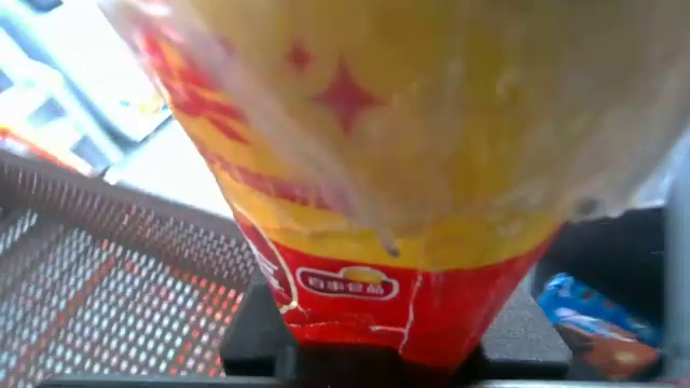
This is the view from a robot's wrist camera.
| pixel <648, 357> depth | 45.4 centimetres |
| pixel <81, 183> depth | 33.2 centimetres |
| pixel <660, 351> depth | 45.0 centimetres |
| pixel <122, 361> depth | 29.6 centimetres |
